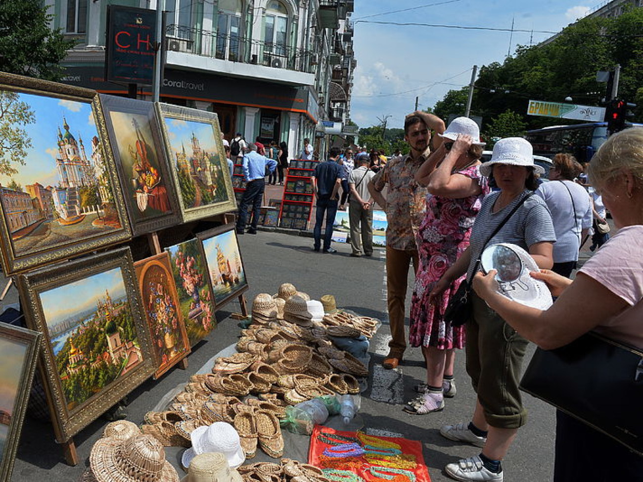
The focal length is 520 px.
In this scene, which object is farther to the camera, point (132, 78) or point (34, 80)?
point (132, 78)

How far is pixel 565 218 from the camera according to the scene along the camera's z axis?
227 inches

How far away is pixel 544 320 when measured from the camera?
1.68 metres

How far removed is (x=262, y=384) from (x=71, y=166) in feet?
6.45

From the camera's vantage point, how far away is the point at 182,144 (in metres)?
4.64

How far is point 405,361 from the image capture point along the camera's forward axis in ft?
16.6

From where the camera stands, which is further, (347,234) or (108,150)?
(347,234)

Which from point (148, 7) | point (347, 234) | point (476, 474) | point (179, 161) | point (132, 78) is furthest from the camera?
point (148, 7)

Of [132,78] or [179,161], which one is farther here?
[132,78]

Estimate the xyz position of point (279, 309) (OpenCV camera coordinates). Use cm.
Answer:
(-43, 70, 536)

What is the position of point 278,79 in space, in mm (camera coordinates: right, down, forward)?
(-2167, -8075, 26219)

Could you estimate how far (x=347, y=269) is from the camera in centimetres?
929

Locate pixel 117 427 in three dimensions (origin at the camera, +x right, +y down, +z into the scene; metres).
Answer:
(-1.08, 0.99, 2.78)

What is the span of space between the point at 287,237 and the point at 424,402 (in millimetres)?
8515

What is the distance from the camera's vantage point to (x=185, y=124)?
4746mm

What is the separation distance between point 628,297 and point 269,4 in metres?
27.9

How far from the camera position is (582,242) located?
6.83m

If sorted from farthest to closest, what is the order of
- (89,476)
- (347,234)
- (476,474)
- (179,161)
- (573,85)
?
(573,85) > (347,234) > (179,161) > (476,474) > (89,476)

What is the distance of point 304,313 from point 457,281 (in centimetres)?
181

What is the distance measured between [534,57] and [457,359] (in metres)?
70.0

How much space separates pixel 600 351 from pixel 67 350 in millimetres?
2559

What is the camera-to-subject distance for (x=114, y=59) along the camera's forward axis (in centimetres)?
876

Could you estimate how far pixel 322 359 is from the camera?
434 cm
